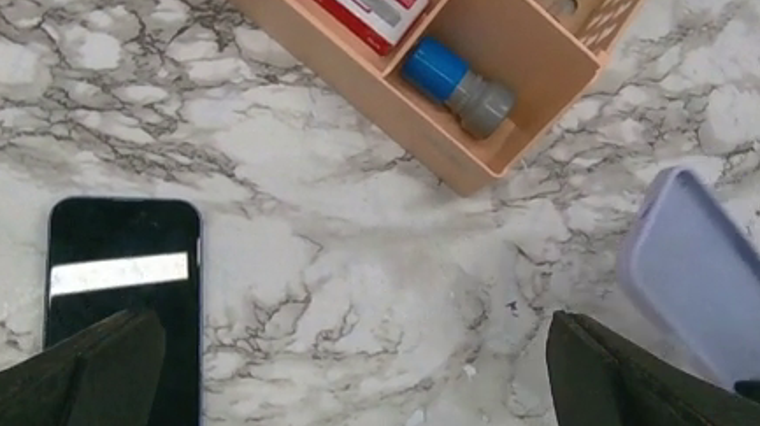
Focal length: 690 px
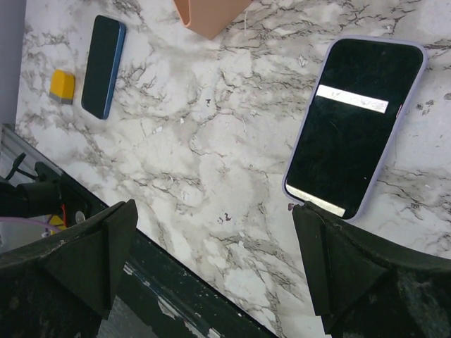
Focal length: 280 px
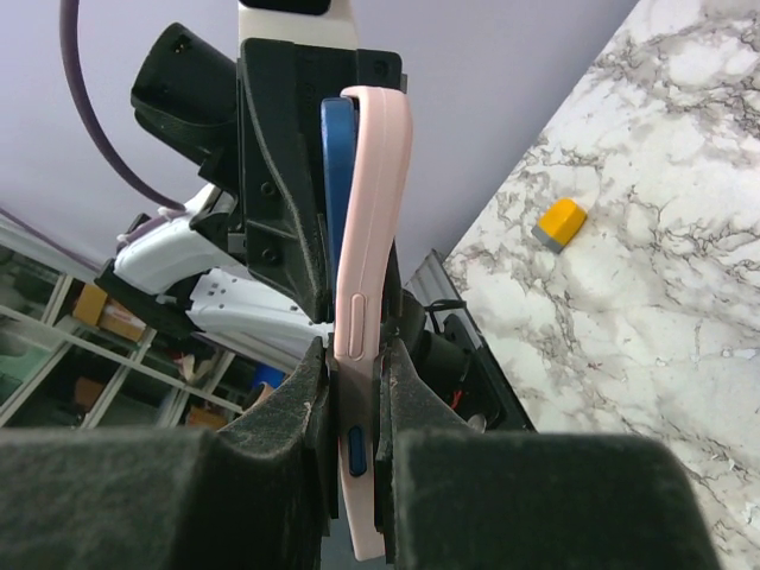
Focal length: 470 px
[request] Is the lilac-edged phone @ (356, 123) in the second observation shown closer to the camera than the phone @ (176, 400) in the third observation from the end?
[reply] yes
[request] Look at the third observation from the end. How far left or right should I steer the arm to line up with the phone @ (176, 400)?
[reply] 92 millimetres left
